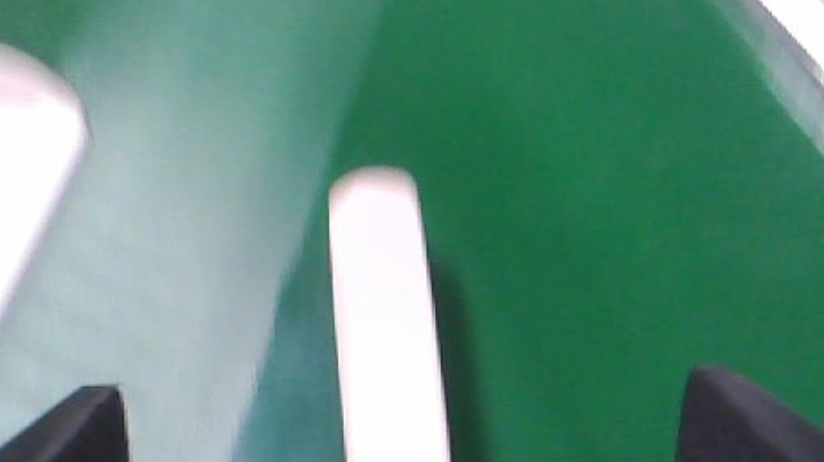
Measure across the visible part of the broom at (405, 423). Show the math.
Physical span ≈ 3.7 cm
Edge pixels: (344, 428), (445, 420)
Span in pixels = sqrt((445 - 344)^2 + (428 - 420)^2) = 101 px
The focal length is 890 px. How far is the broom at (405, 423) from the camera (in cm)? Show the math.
Distance = focal length * physical span / span in pixels = 890 * 3.7 / 101 = 32.6 cm
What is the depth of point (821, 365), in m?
0.388
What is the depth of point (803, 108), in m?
0.455
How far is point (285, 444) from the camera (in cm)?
37.7
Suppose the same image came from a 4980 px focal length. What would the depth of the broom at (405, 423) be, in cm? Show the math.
Distance = focal length * physical span / span in pixels = 4980 * 3.7 / 101 = 182.4 cm
